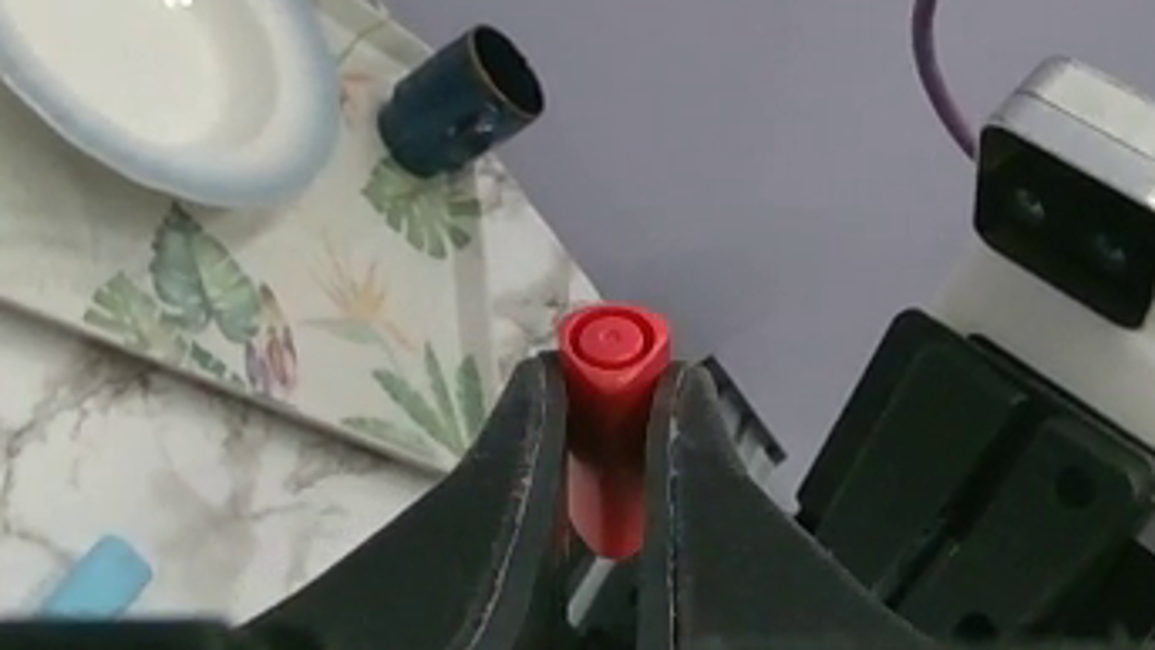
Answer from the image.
If a fog effect that thickens with distance were added to this image, which of the red cap located at (x=617, y=348) or the blue cup would stay more clearly visible?
A) the blue cup B) the red cap
Answer: B) the red cap
Would it be incorrect to say the red cap located at (x=617, y=348) sits farther from the lens than the blue cup?
A) no B) yes
Answer: B) yes
